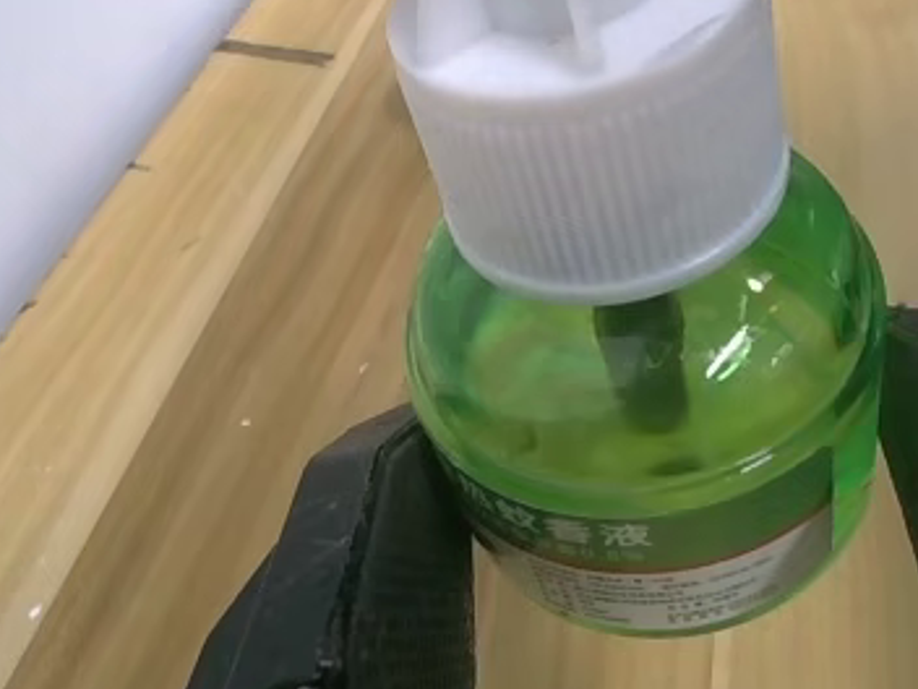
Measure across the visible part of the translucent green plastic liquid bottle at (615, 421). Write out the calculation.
Physical size ≈ 3.7 cm
Opposite edges: (441, 456), (881, 368)
Size in the image = √((881 - 441)² + (456 - 368)²) = 449 px
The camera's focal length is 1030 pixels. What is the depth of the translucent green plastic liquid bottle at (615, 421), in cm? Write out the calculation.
Depth = focal length · physical size / size in the image = 1030 · 3.7 / 449 = 8.5 cm
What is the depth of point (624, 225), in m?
0.067
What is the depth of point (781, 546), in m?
0.086
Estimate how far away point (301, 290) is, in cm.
25.9
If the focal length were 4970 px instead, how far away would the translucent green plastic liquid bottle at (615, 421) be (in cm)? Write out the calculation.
Depth = focal length · physical size / size in the image = 4970 · 3.7 / 449 = 41.0 cm
